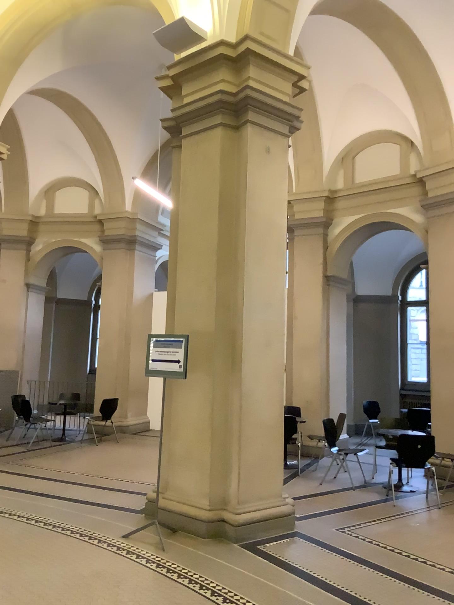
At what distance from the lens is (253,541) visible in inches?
171

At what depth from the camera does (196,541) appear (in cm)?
432

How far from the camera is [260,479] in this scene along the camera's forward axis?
4.82 m

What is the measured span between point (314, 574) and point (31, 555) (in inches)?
86.3

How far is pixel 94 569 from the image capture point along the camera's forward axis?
147 inches

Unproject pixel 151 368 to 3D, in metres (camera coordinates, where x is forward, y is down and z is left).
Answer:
(4.68, 0.63, 0.71)

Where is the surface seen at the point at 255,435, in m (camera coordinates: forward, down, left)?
(4.85, 1.29, -0.26)

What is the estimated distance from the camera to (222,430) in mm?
4742

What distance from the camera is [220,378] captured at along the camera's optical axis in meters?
4.82

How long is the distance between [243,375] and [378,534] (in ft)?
6.21

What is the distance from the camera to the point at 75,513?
4879 millimetres

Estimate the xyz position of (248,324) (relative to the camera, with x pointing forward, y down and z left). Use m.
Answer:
(4.89, 0.22, -0.20)

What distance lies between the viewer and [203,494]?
470 cm

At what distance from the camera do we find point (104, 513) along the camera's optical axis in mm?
4898
